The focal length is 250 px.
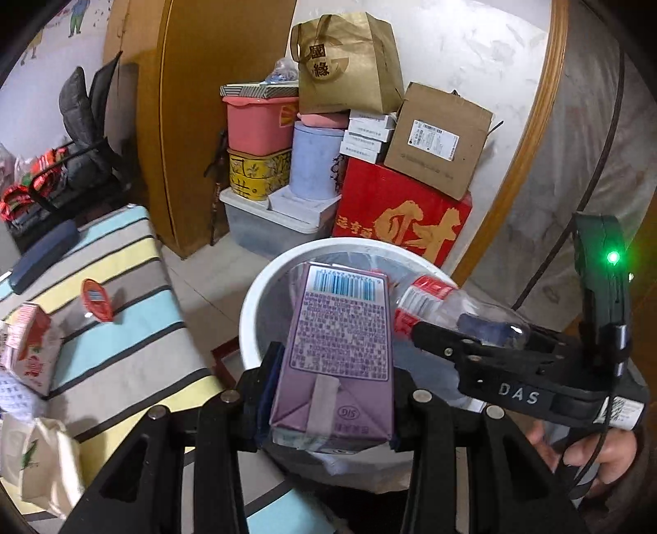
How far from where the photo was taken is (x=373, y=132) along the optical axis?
0.592 metres

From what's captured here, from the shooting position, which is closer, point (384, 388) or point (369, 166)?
point (384, 388)

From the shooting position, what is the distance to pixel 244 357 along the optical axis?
6.78 inches

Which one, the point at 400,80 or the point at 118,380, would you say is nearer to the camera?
the point at 118,380

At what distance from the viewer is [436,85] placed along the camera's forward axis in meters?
0.548

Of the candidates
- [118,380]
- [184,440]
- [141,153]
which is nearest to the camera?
[184,440]

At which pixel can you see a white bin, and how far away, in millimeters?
(253, 300), 208 millimeters

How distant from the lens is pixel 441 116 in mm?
478

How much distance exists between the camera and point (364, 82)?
0.477 meters

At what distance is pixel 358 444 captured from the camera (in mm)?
71

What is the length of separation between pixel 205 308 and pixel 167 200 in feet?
1.313

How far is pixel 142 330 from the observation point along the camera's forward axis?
0.177 meters

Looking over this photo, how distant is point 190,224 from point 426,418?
99.9cm

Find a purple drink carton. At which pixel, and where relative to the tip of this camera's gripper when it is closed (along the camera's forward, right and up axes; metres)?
(341, 337), offset (-0.045, 0.006, 0.016)

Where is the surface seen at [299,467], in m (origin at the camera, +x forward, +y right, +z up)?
(0.201, -0.024, -0.182)

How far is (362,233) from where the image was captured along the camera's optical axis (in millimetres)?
828

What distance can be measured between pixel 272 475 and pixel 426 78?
3.091ft

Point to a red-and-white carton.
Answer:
(29, 349)

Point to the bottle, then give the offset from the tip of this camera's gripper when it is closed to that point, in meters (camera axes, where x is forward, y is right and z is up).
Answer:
(431, 298), offset (0.050, 0.082, 0.023)

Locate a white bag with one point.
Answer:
(41, 460)

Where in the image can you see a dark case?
(45, 255)

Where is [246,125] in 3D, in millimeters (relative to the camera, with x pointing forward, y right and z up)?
(660, -247, 500)

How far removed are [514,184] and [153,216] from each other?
1273 mm
